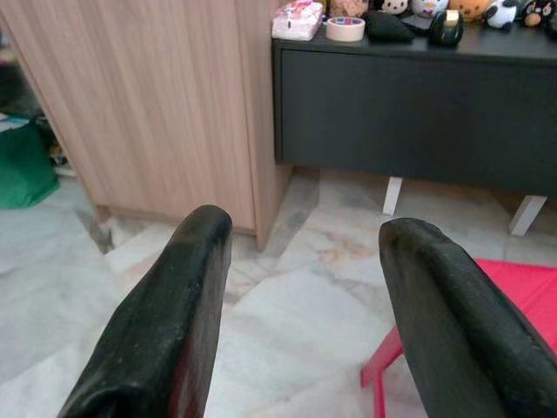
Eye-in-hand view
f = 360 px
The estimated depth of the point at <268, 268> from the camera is 40.0 inches.
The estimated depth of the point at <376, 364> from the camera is 27.7 inches.
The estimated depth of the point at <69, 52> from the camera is 30.9 inches.
